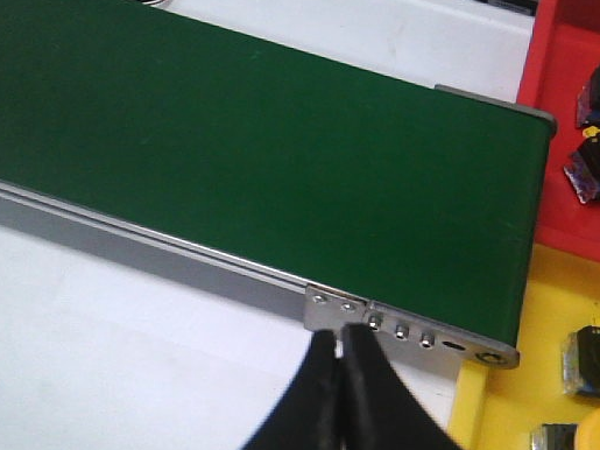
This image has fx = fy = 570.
Query: Is the tool tip left of the yellow tray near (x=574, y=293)?
Result: yes
Query: How far is it, along the gripper's heading, from the fingertips to the yellow tray? (in inches)
Result: about 9.3 in
